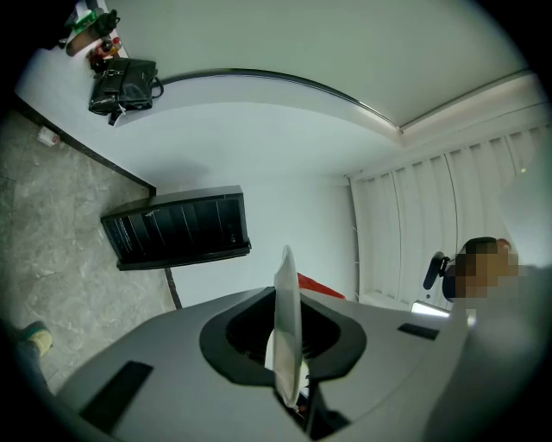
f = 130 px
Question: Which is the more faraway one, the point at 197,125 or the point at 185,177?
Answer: the point at 185,177

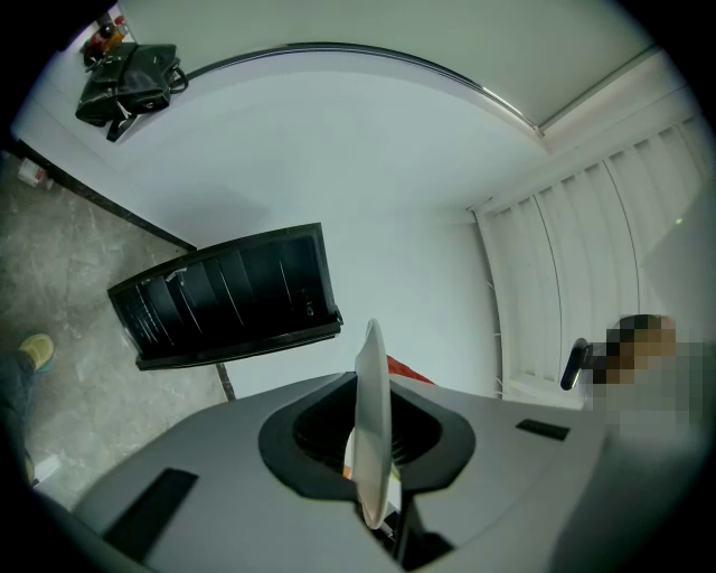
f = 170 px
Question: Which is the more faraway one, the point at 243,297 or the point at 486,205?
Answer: the point at 486,205

